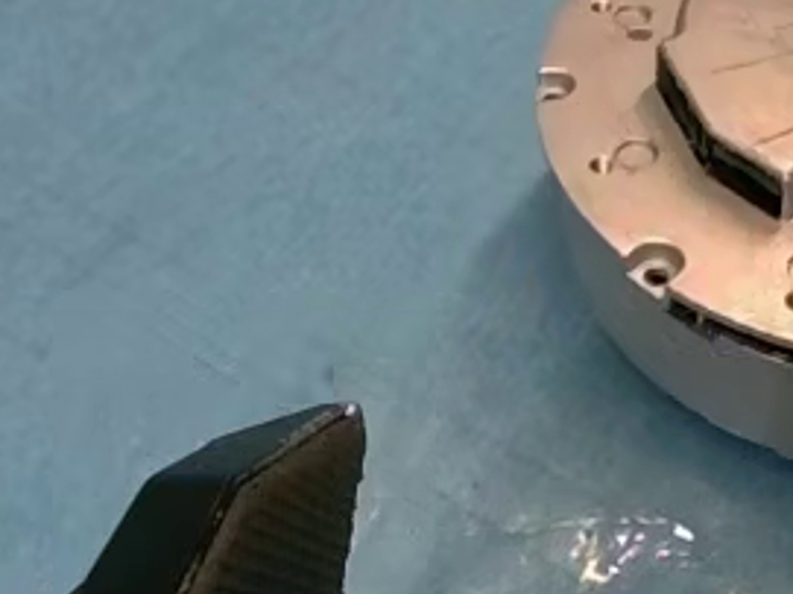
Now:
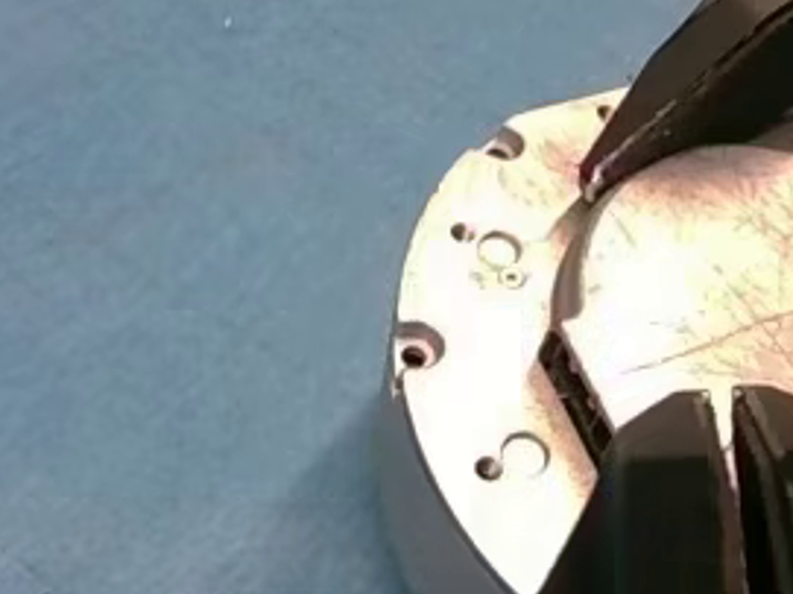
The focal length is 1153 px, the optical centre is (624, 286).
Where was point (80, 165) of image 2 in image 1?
[294, 1]
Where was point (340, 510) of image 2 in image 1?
[560, 276]
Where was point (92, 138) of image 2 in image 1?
out of view
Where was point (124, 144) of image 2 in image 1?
out of view
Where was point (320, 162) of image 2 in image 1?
out of view
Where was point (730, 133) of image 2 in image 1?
out of view
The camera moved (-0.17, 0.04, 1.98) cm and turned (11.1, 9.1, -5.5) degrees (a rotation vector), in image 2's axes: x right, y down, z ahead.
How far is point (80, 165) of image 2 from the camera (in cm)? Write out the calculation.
Match in image 1: (294, 1)
Lens distortion: too large to triangulate
Estimated depth: about 18.9 cm
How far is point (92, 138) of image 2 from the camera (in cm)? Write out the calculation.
Match in image 1: out of view, so can't triangulate
Estimated depth: about 19.4 cm
